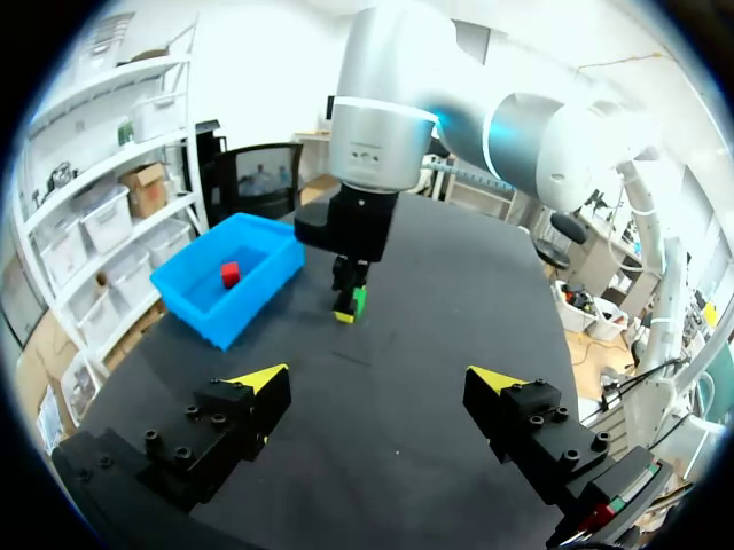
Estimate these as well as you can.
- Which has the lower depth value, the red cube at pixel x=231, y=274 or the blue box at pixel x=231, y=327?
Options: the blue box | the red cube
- the blue box
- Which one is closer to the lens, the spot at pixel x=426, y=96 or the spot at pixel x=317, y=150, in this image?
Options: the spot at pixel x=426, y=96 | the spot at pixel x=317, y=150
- the spot at pixel x=426, y=96
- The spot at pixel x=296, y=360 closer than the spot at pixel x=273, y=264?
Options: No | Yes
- Yes
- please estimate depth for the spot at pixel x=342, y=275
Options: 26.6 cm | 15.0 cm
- 26.6 cm
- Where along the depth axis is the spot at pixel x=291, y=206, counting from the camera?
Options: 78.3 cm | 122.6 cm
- 122.6 cm
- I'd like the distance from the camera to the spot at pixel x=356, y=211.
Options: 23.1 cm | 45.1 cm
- 23.1 cm
